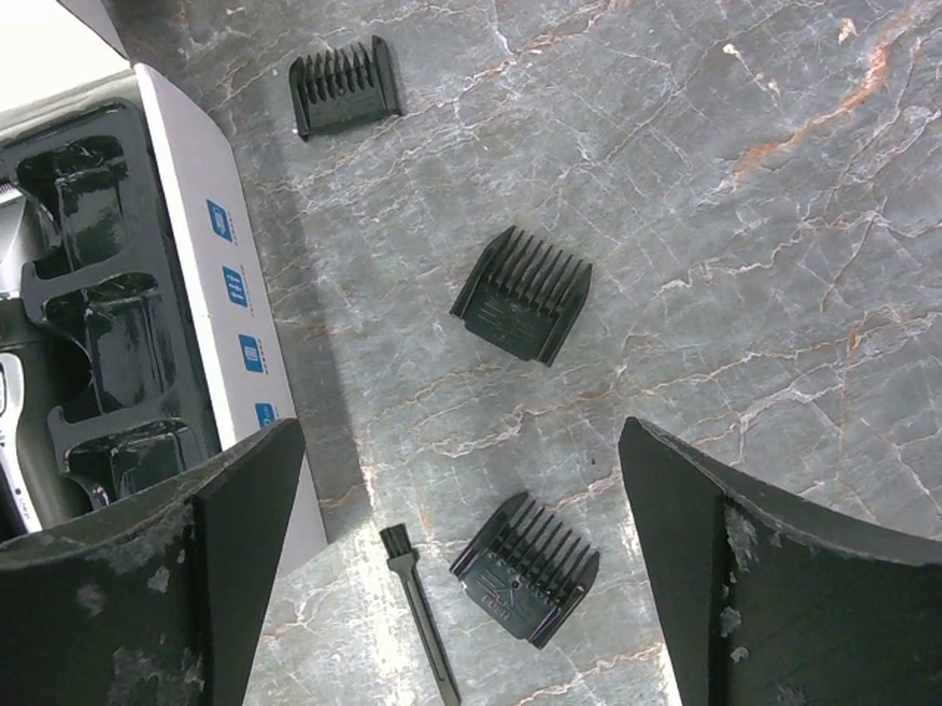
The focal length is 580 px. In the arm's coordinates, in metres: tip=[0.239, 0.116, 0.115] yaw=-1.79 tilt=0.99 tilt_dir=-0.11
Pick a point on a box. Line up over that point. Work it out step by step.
Box: at (69, 47)
Spot straight below the gripper: (502, 428)
Error right in the image ≈ -0.156 m
Error up in the image ≈ 0.145 m
Image right, in the arm's axes = (cos(yaw), sin(yaw)) = (cos(-1.79), sin(-1.79)) = (-0.217, -0.976)
Image up, in the arm's axes = (-sin(yaw), cos(yaw)) = (0.976, -0.217)
Move = error right × image right + error up × image up = -0.156 × (-0.217, -0.976) + 0.145 × (0.976, -0.217) = (0.175, 0.121) m
New position = tip + move = (0.239, 0.116) + (0.175, 0.121) = (0.414, 0.237) m
Length of the move = √(0.175² + 0.121²) = 0.213 m
Lined up before the move (within 0.02 m)? 0.213 ≥ 0.02, so no
